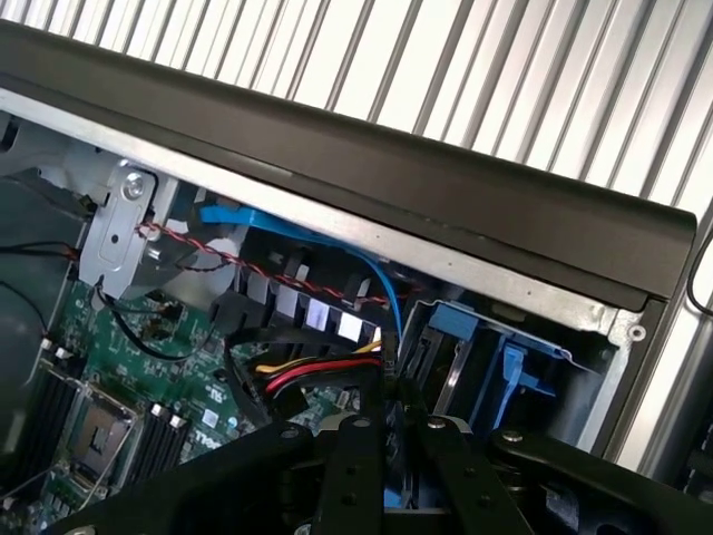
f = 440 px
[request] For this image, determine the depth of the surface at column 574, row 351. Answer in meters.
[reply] roughly 0.160 meters
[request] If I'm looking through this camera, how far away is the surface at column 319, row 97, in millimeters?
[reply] roughly 372 millimeters
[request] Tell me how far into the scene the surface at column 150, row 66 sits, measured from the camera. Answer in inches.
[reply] roughly 8.3 inches
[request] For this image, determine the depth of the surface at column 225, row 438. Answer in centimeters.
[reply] roughly 35.1 centimeters
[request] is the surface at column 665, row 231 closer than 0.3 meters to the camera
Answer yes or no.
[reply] yes
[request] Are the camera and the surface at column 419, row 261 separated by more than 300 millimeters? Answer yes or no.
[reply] no
